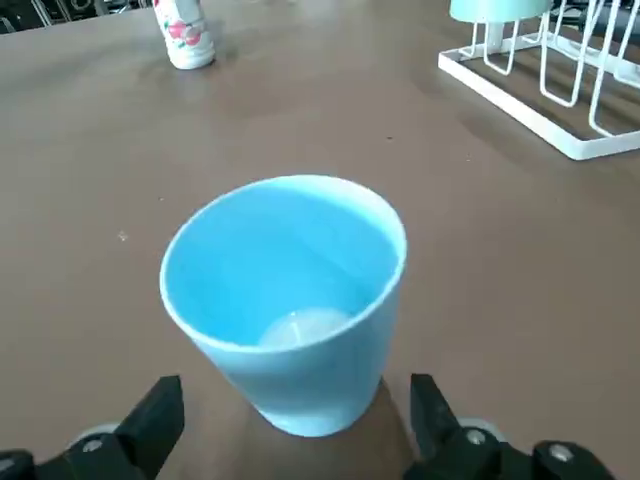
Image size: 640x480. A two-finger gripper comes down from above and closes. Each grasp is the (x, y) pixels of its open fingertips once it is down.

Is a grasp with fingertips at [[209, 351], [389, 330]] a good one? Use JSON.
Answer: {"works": false, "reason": "too_narrow"}

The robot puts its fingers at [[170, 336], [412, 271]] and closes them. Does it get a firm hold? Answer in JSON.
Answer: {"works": true}

